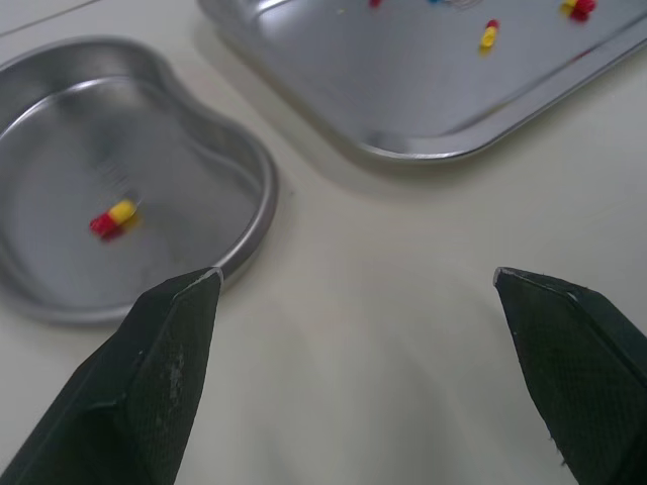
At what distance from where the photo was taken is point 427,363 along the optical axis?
13.8cm

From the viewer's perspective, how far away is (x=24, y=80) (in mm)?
209

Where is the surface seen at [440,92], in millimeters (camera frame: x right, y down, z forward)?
(61, -81, 212)

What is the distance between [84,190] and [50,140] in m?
0.044

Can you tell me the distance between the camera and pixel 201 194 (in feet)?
0.595

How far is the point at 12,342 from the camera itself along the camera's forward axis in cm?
14.6

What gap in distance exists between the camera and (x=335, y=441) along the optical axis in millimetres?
126

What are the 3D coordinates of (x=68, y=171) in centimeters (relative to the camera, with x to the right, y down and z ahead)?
(-12.7, -3.6, 19.3)

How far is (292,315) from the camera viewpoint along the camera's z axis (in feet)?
0.490

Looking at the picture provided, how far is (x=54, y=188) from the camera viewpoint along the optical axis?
187mm

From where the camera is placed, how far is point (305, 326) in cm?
14.7

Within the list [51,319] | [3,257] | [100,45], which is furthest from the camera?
[100,45]

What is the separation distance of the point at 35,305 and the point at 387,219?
13.7 centimetres

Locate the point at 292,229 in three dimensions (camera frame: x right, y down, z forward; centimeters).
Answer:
(-1.4, -0.6, 16.9)

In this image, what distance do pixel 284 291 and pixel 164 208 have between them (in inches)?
2.79

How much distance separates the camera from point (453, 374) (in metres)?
0.134

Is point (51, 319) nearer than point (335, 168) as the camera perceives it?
Yes

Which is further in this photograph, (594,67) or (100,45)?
(100,45)

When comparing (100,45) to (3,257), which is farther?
(100,45)

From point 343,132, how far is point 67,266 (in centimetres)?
12.8

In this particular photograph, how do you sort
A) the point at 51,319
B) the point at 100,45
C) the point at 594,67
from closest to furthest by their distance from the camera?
the point at 51,319 → the point at 594,67 → the point at 100,45

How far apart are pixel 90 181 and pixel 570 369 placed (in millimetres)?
204
